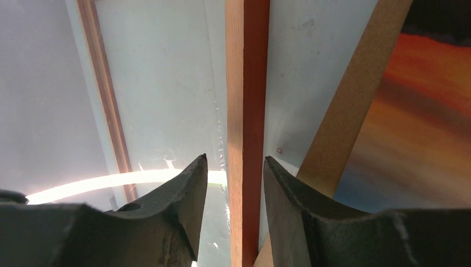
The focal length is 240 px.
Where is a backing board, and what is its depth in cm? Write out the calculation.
Location: (355, 111)
Endpoints: (338, 85), (372, 99)
Size in pixels = √((372 - 338)² + (99 - 85)²) = 37 px
Real size ≈ 1.5 cm
Distance from the camera = focal length × real size / size in pixels = 240 × 1.5 / 37 = 9.7 cm
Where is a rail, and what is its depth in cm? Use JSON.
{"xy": [247, 111], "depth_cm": 13.6}
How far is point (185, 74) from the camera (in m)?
0.201
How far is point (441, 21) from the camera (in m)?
0.074
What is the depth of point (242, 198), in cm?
15.9
